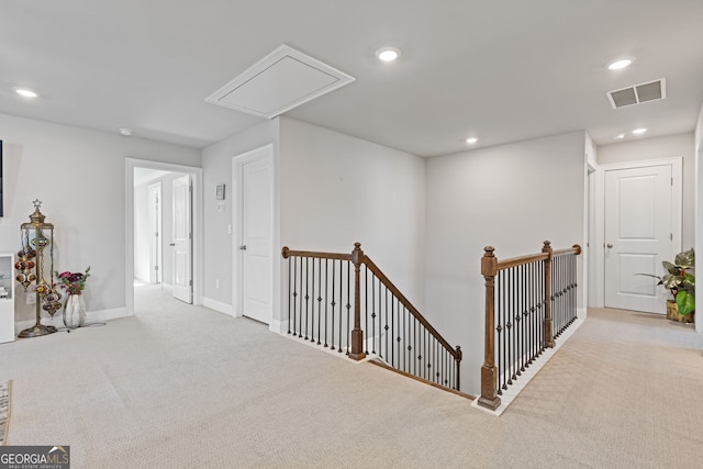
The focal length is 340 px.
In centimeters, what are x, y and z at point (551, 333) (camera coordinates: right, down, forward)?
(195, 96, 334)

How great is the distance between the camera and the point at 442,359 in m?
5.26

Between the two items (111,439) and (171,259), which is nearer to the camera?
(111,439)

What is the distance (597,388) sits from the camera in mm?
2434

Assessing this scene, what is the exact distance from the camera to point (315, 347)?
130 inches

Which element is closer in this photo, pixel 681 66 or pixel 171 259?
pixel 681 66

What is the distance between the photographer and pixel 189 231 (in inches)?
208

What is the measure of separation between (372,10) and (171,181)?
566cm

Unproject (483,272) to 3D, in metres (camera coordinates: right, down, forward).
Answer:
(0.86, 0.25, 2.24)

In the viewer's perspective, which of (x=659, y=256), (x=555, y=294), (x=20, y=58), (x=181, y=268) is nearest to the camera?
(x=20, y=58)

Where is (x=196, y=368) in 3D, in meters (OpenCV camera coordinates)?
(-1.27, 1.09, 2.80)

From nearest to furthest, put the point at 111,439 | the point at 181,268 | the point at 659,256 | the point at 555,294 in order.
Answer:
the point at 111,439 → the point at 555,294 → the point at 659,256 → the point at 181,268

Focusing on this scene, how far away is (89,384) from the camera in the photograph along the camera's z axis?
2488mm

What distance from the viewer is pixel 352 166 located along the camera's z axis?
458 centimetres

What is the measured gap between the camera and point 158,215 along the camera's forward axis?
7.06 m

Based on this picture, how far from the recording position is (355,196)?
4641 millimetres

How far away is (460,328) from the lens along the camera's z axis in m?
5.39

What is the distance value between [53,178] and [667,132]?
7484mm

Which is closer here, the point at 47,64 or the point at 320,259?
the point at 47,64

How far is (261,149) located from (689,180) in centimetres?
535

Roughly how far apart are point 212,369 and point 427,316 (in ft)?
12.8

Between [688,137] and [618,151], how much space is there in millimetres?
700

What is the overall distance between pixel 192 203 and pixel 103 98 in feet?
7.09
